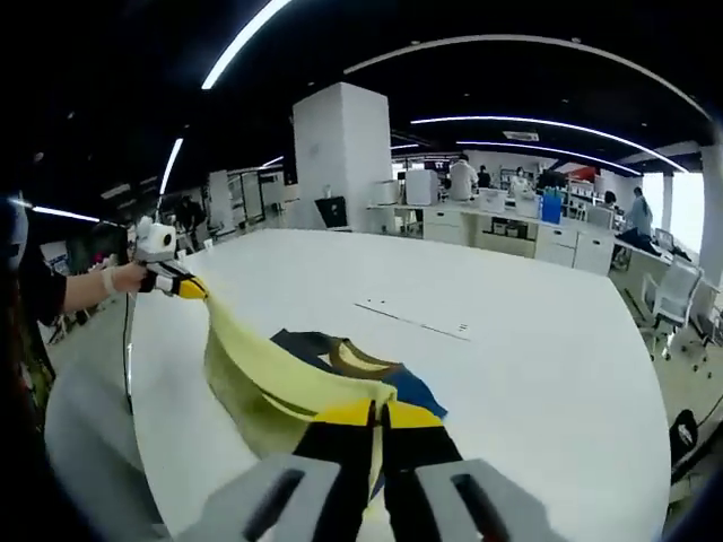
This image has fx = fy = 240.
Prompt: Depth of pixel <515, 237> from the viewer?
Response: It's 395 cm away.

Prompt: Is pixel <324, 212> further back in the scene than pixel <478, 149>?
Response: no

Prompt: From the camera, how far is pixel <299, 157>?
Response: Roughly 297 cm from the viewpoint.

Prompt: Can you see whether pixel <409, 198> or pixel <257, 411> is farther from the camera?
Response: Pixel <409, 198> lies farther out.

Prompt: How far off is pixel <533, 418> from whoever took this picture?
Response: 23 cm from the camera.

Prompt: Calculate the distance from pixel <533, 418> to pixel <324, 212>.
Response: I get 276 cm.

